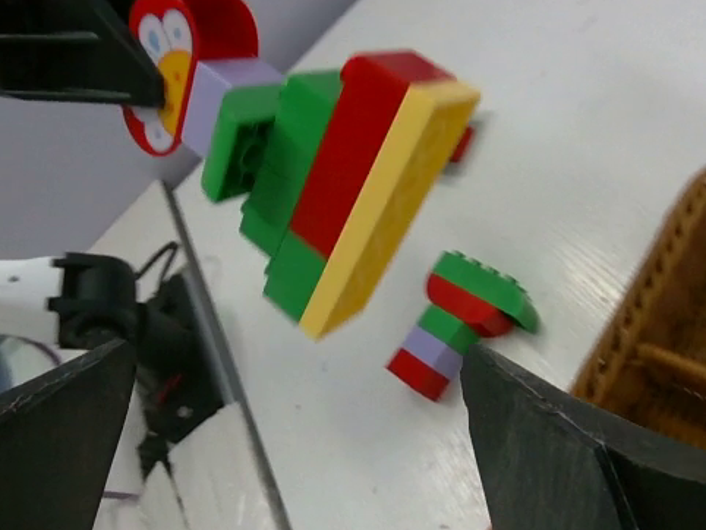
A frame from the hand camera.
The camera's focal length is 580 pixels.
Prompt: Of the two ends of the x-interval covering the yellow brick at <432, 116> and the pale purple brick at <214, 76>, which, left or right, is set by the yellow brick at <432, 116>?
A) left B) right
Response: B

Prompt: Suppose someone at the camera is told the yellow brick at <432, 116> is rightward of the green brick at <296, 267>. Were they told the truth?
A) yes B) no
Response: A

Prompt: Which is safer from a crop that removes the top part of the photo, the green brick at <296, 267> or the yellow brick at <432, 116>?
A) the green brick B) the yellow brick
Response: A

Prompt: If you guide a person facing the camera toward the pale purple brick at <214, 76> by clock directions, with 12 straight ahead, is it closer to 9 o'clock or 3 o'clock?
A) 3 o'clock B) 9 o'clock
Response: A

